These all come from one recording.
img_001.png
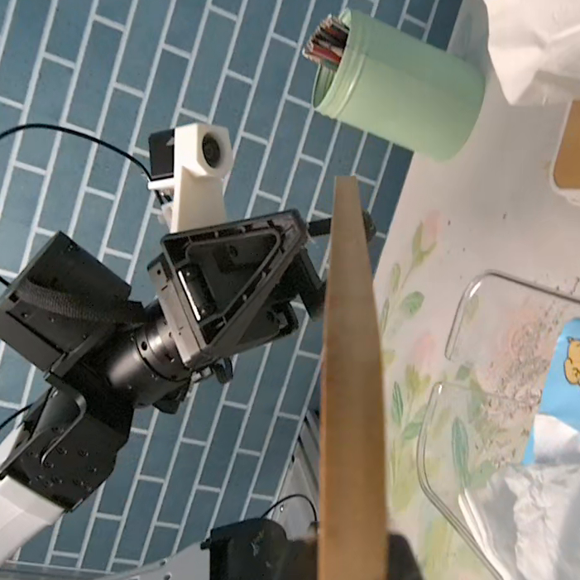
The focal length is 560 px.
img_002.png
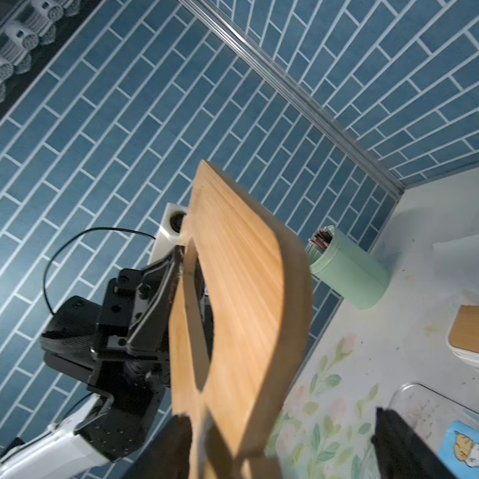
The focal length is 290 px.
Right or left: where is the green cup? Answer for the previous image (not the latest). right
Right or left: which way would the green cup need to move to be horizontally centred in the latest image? left
